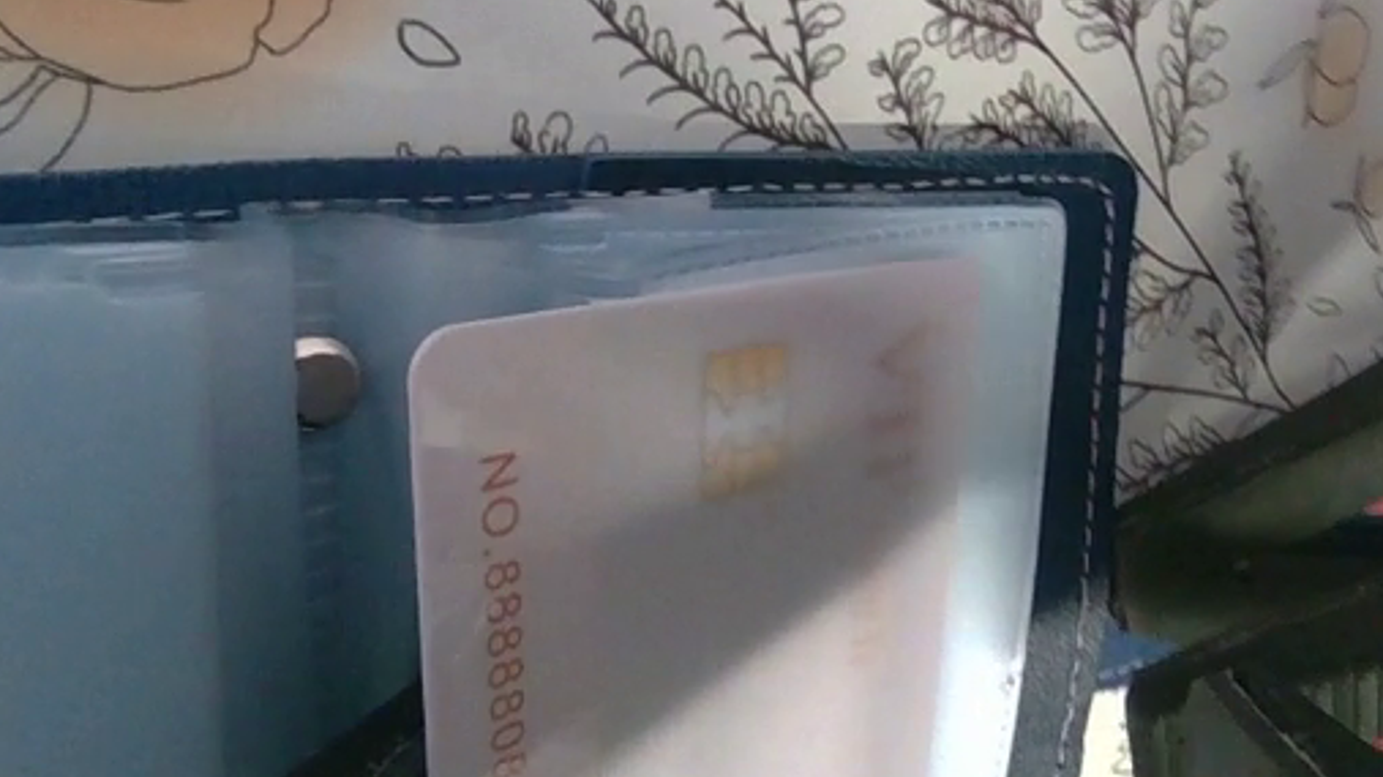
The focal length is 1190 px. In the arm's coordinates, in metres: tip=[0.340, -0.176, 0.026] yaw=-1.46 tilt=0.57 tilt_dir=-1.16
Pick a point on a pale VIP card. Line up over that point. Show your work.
Pale VIP card: pixel (694, 443)
Spot straight below the gripper: (801, 676)
Gap right in the picture ≈ -0.010 m
Gap up in the picture ≈ 0.025 m
Picture right, in the arm's axes = (cos(yaw), sin(yaw)) = (cos(-1.46), sin(-1.46)) = (0.111, -0.994)
Picture up, in the arm's axes = (-sin(yaw), cos(yaw)) = (0.994, 0.111)
Move = gap right × picture right + gap up × picture up = -0.010 × (0.111, -0.994) + 0.025 × (0.994, 0.111) = (0.024, 0.013) m
New position = tip + move = (0.340, -0.176) + (0.024, 0.013) = (0.364, -0.163) m
Length of the move = √(0.024² + 0.013²) = 0.027 m
Lined up before moving (within 0.02 m)? 0.027 ≥ 0.02, so no
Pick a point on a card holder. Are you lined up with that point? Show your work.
Card holder: pixel (42, 579)
Spot straight below the gripper: (801, 676)
Gap right in the picture ≈ -0.053 m
Gap up in the picture ≈ 0.023 m
Picture right, in the arm's axes = (cos(yaw), sin(yaw)) = (cos(-1.46), sin(-1.46)) = (0.111, -0.994)
Picture up, in the arm's axes = (-sin(yaw), cos(yaw)) = (0.994, 0.111)
Move = gap right × picture right + gap up × picture up = -0.053 × (0.111, -0.994) + 0.023 × (0.994, 0.111) = (0.017, 0.055) m
New position = tip + move = (0.340, -0.176) + (0.017, 0.055) = (0.357, -0.121) m
Length of the move = √(0.017² + 0.055²) = 0.058 m
Lined up (within 0.02 m)? 0.058 ≥ 0.02, so no
